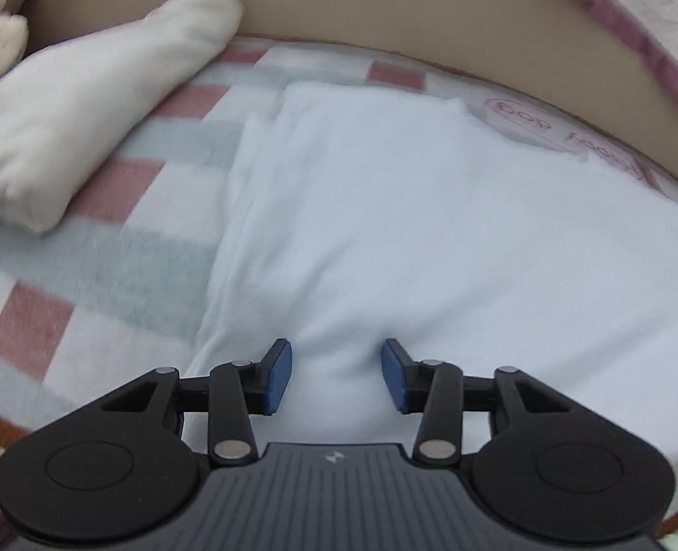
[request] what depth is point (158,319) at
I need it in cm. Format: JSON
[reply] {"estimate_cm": 17.0}
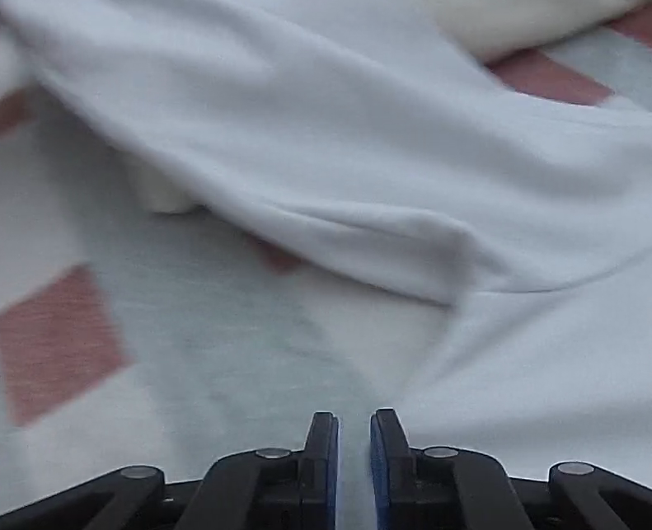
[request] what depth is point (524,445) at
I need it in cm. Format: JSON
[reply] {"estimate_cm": 16.5}
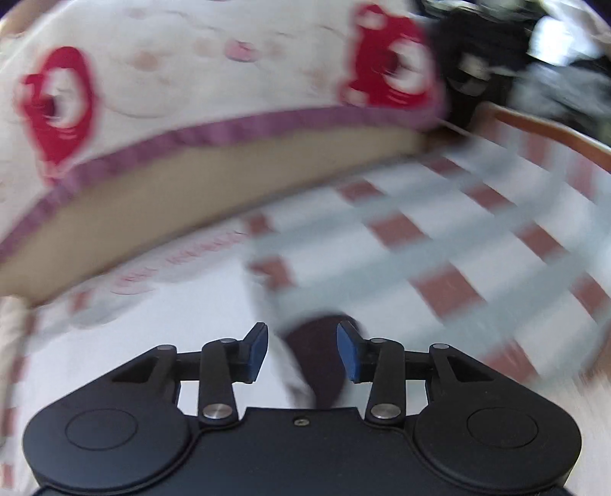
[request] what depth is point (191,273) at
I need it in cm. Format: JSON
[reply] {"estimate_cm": 43.6}
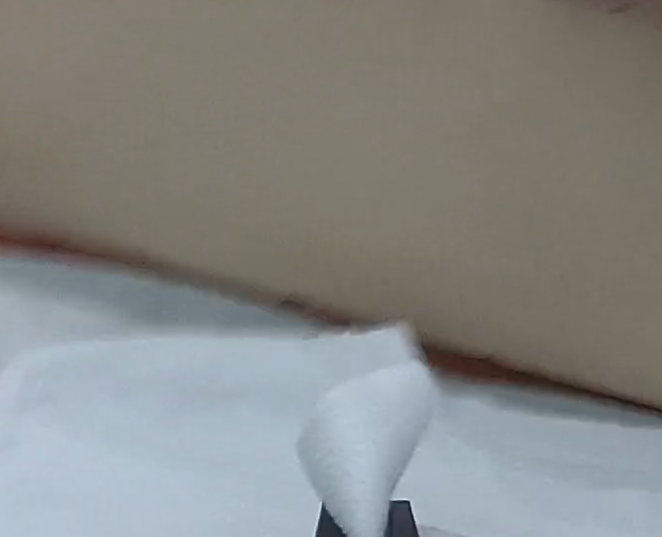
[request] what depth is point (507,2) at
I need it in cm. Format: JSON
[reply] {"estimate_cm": 24.3}
